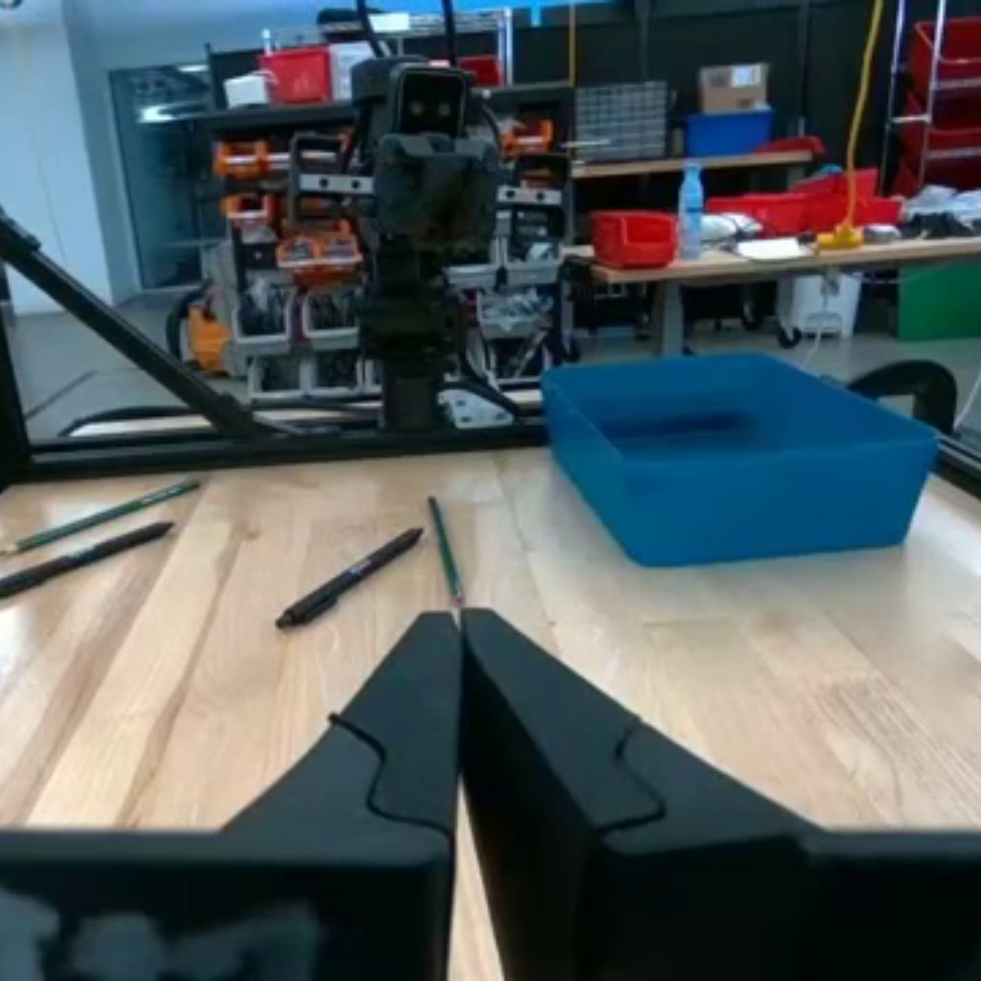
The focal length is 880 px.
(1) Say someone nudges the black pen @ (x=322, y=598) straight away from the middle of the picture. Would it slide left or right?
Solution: left
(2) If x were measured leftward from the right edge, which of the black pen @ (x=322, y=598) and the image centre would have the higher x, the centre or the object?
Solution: the object
